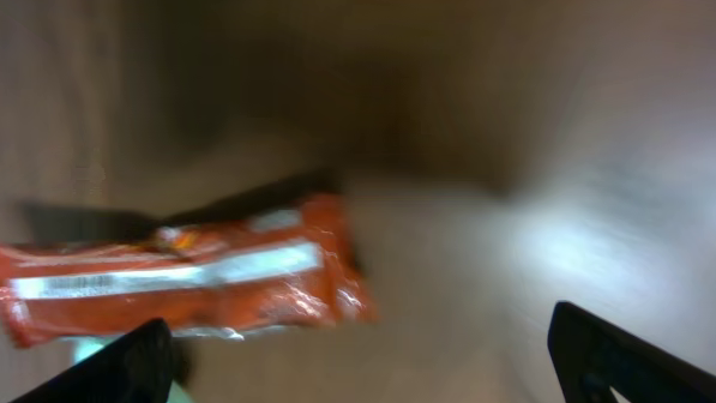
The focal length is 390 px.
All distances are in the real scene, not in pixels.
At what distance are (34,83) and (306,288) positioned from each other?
15.4cm

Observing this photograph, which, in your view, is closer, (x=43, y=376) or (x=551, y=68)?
(x=551, y=68)

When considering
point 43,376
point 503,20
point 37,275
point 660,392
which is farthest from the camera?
point 43,376

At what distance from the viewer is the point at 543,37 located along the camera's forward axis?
117 millimetres

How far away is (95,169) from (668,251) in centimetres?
23.1

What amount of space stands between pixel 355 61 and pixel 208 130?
0.067 meters

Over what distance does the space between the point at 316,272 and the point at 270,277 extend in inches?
0.67

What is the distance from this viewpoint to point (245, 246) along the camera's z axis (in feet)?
0.481

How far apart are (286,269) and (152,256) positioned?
0.062 metres

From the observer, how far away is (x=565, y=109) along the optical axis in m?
0.122

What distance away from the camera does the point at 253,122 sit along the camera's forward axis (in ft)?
0.492

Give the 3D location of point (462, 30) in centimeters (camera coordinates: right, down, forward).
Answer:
(3.3, -5.4, 12.2)

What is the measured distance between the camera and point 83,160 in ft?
0.581

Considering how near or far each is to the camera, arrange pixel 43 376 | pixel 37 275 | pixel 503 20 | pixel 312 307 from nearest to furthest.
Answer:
pixel 503 20
pixel 312 307
pixel 37 275
pixel 43 376

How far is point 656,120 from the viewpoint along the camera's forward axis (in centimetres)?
11.7

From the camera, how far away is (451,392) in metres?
0.168

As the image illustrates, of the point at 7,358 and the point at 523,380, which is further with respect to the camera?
the point at 7,358

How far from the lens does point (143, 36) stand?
15.0cm

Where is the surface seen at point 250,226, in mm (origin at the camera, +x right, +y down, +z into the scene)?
(-42, 10, 151)

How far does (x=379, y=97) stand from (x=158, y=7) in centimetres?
9.1

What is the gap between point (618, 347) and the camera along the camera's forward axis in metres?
0.073

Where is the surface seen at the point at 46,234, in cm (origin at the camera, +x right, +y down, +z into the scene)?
(-16.4, 1.7, 19.9)

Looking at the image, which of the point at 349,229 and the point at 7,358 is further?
the point at 7,358
